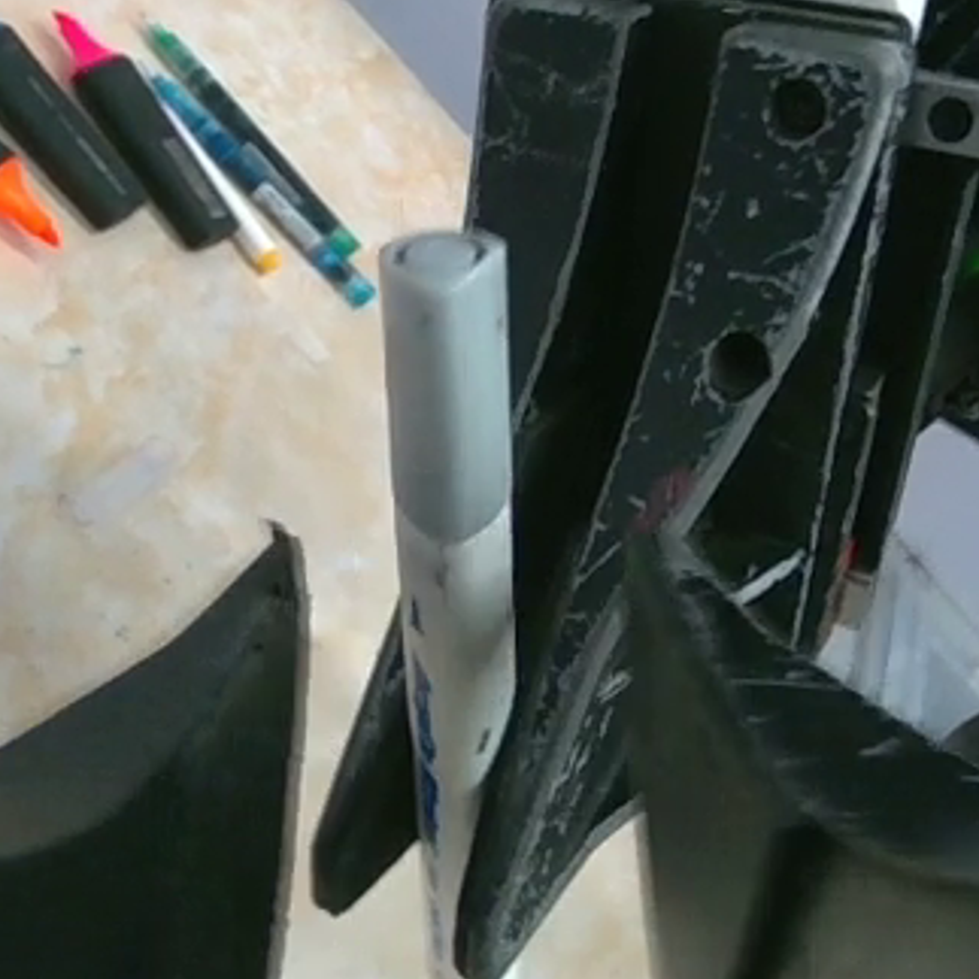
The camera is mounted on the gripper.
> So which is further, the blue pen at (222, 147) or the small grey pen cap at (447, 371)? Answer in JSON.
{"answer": "blue pen"}
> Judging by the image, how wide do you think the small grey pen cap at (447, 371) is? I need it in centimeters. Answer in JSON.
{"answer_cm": 1.2}
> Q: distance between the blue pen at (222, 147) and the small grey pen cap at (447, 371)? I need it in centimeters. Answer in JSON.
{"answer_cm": 38.9}
